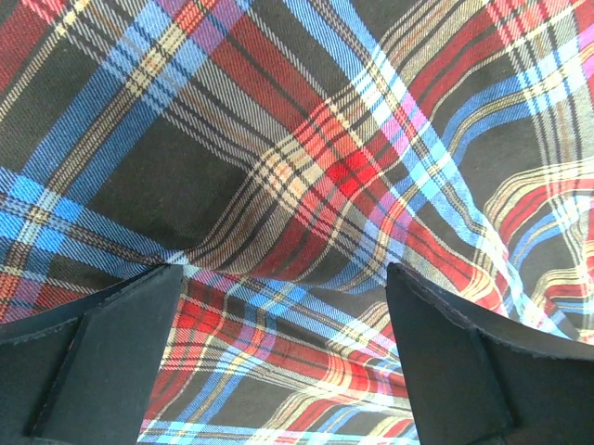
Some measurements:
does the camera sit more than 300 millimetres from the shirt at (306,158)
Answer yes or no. no
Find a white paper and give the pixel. no white paper in view
